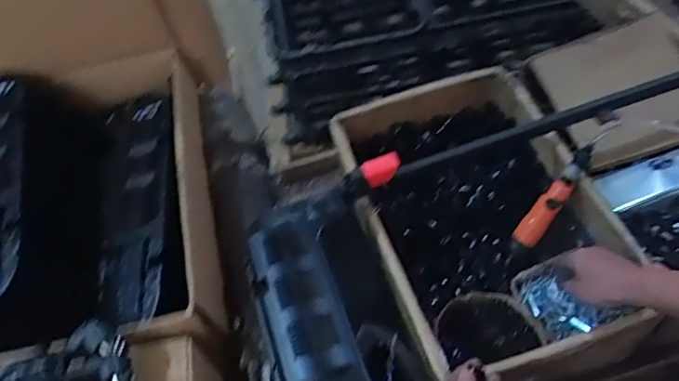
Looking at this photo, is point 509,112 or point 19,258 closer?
point 19,258

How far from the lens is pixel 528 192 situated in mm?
982

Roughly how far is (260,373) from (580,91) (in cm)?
86.8

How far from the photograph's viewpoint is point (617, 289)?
70.5 cm

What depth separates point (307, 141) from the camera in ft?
6.616

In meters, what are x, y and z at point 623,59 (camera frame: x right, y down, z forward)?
(0.546, -0.251, 1.097)

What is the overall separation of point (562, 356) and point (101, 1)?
0.881 m

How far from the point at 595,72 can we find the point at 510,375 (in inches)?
26.11

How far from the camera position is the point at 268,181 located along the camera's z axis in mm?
970

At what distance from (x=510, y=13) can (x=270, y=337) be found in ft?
3.922

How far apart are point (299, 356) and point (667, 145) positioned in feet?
2.293

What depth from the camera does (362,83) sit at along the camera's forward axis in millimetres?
1841

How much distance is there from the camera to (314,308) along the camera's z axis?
746 millimetres

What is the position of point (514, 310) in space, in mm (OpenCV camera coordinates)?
(267, 184, 870)

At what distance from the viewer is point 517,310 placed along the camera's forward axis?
86.7 cm

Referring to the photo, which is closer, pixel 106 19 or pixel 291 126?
pixel 106 19

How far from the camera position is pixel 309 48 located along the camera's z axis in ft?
5.756

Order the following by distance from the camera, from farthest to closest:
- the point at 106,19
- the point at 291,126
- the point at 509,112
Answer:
the point at 291,126
the point at 509,112
the point at 106,19

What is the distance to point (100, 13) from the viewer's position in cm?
95.1

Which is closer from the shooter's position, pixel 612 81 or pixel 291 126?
pixel 612 81

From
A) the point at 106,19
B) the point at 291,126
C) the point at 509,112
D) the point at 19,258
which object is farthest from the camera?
the point at 291,126

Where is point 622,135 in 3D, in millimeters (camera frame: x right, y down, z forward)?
(448, -87, 902)

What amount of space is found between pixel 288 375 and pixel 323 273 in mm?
145
